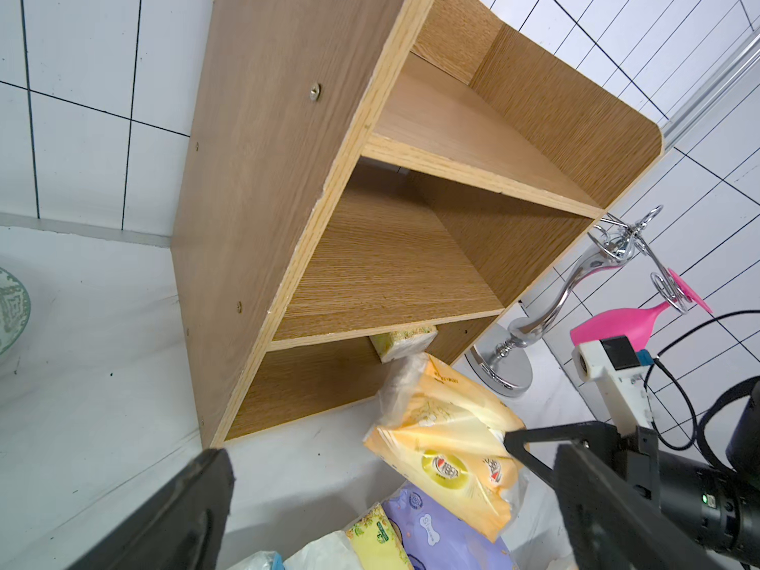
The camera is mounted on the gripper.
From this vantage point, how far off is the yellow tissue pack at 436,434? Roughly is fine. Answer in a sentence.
From where the picture was taken, the yellow tissue pack at 436,434 is about 0.27 m away.
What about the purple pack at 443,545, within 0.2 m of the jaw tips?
No.
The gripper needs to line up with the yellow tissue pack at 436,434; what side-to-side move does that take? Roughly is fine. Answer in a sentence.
Centering the tool tip on the yellow tissue pack at 436,434 calls for a sideways translation of 0.04 m to the right.
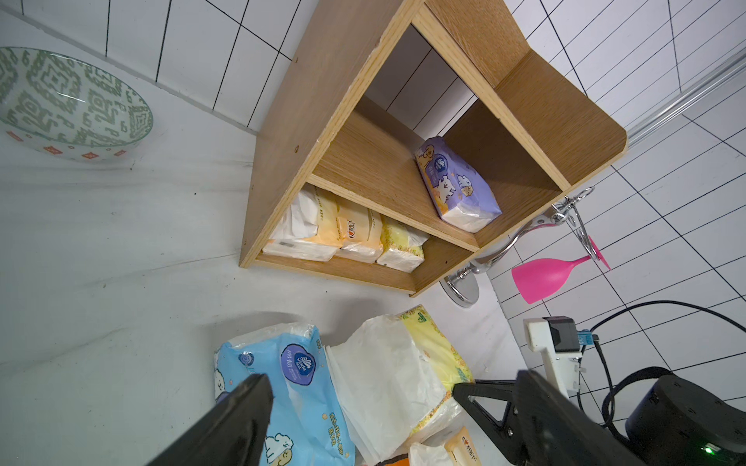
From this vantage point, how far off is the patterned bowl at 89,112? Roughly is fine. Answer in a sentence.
From where the picture was taken, the patterned bowl is about 0.29 m away.
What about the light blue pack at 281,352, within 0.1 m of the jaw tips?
No.
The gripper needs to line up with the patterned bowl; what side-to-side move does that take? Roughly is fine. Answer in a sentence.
Centering the tool tip on the patterned bowl calls for a sideways translation of 0.33 m to the left.
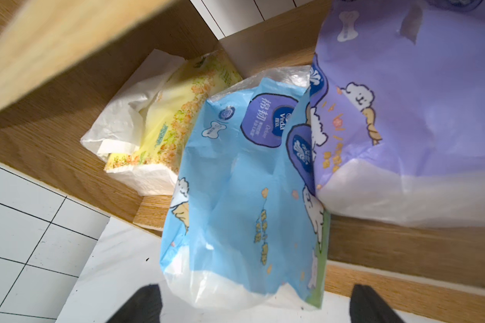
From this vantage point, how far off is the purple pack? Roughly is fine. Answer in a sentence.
From where the picture was taken, the purple pack is about 0.10 m away.
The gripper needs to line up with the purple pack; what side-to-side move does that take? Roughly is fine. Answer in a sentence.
Centering the tool tip on the purple pack calls for a sideways translation of 0.08 m to the right.
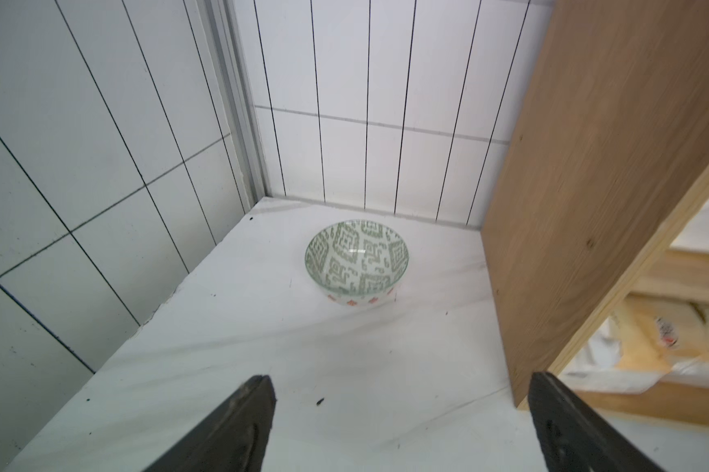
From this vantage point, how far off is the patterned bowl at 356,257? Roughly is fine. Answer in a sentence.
From where the picture was taken, the patterned bowl is about 0.36 m away.
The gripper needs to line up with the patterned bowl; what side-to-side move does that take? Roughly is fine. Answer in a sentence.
Centering the tool tip on the patterned bowl calls for a sideways translation of 0.05 m to the left.
